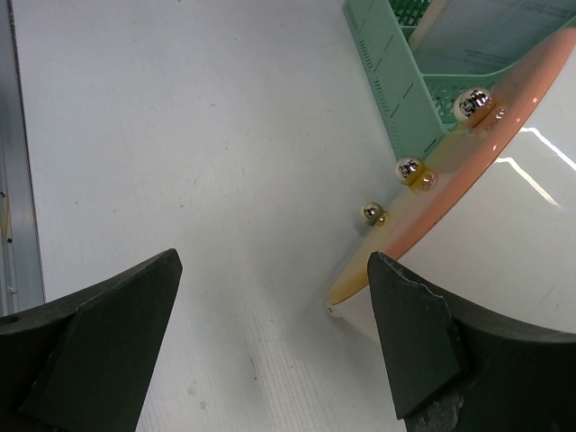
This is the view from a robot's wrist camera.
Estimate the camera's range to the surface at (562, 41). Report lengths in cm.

17.4 cm

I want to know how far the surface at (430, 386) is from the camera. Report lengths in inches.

3.4 in

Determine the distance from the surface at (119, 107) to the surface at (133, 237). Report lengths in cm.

16.7 cm

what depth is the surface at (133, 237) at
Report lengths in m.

0.346 m

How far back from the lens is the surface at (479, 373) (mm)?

66 mm

